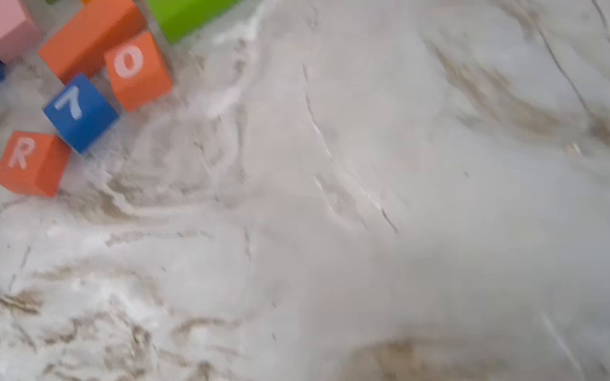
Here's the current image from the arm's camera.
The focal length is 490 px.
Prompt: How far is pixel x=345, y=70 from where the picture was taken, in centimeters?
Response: The depth of pixel x=345, y=70 is 26.0 centimeters.

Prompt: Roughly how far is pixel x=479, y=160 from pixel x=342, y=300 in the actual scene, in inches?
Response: Going straight from pixel x=479, y=160 to pixel x=342, y=300 covers 3.2 inches.

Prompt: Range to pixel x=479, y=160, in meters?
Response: Pixel x=479, y=160 sits 0.222 meters from the camera.

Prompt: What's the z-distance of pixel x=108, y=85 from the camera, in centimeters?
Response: The estimated depth of pixel x=108, y=85 from the camera is 28.9 centimeters.

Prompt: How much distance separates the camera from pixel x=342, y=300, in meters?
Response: Seen from the camera, pixel x=342, y=300 lies at a depth of 0.204 meters.

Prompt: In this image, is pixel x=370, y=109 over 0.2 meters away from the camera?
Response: Yes.

